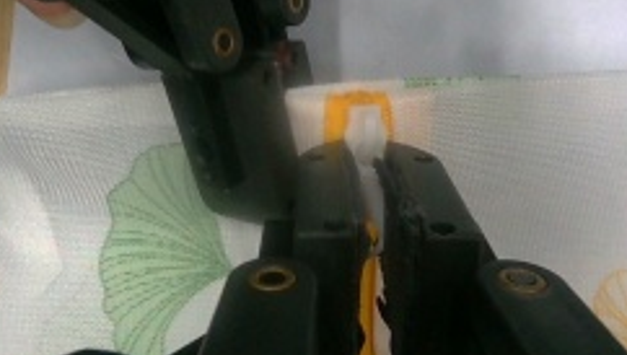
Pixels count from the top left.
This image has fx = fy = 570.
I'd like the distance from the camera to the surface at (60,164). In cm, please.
Roughly 13.3 centimeters
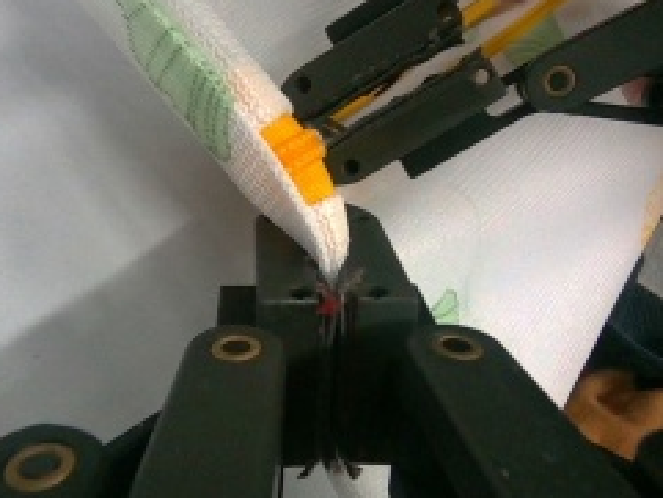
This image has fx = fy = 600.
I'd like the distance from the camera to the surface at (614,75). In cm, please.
Roughly 12.1 centimeters
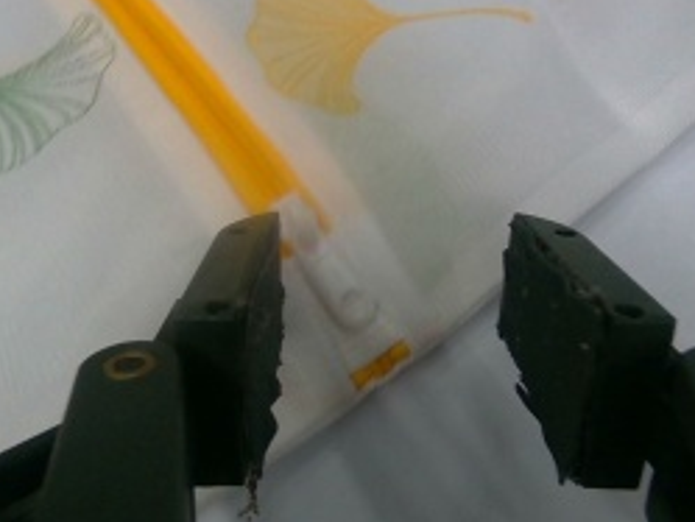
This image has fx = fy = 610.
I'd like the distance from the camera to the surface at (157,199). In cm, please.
Roughly 14.1 centimeters
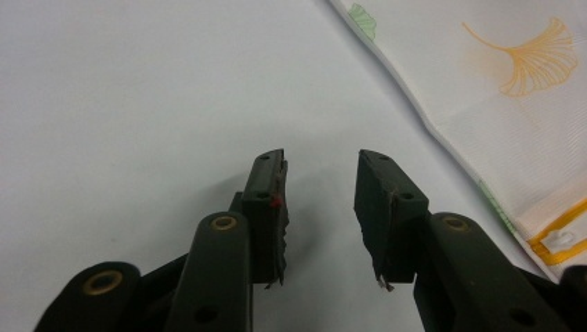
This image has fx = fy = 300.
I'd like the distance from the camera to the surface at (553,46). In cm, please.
Roughly 18.6 centimeters
